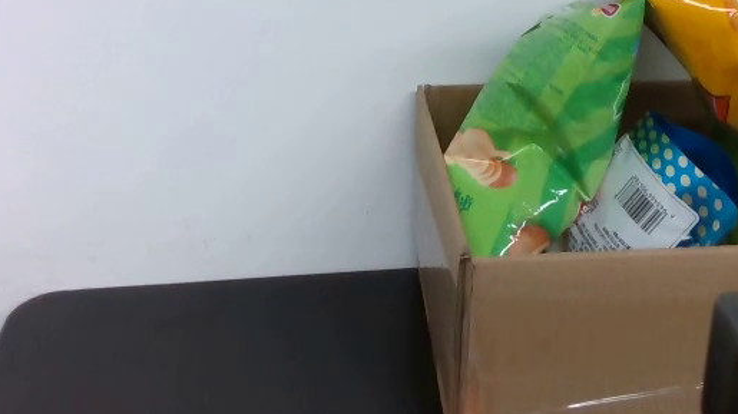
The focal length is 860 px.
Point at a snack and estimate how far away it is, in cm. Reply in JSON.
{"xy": [526, 155], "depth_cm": 48.8}
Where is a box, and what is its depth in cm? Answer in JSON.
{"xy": [568, 355], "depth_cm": 44.1}
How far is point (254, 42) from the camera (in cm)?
55.2
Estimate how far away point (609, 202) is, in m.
0.486
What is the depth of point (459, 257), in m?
0.417
